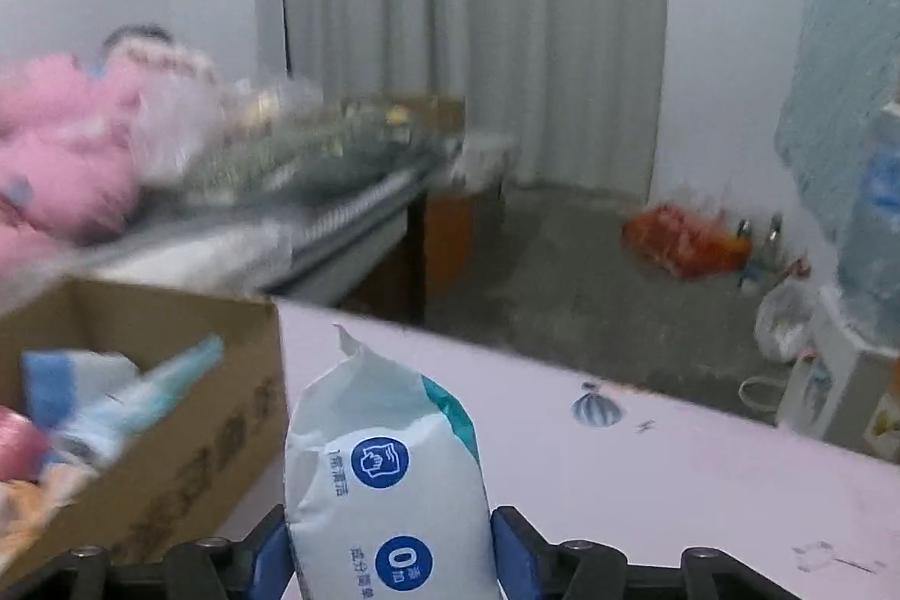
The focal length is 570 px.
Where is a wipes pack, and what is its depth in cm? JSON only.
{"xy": [383, 482], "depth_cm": 11.3}
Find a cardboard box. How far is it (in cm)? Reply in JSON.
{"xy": [178, 482], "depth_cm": 29.1}
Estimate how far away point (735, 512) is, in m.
0.33
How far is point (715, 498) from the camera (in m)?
0.34
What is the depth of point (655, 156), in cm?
234.1
